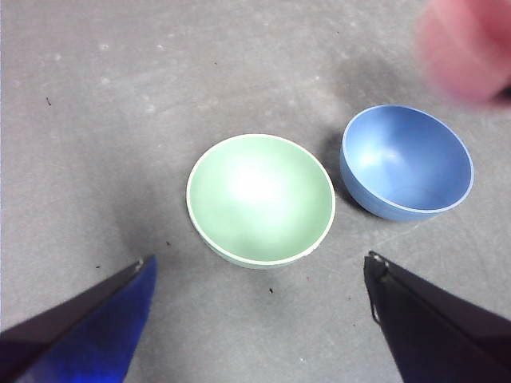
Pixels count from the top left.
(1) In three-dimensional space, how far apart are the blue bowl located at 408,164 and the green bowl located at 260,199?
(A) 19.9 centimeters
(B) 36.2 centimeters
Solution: A
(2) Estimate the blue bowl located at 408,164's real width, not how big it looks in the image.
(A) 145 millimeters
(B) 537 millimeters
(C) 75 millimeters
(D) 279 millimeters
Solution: A
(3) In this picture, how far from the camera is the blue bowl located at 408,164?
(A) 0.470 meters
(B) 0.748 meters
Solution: A
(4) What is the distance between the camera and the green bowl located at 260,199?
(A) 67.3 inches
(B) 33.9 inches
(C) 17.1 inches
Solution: C
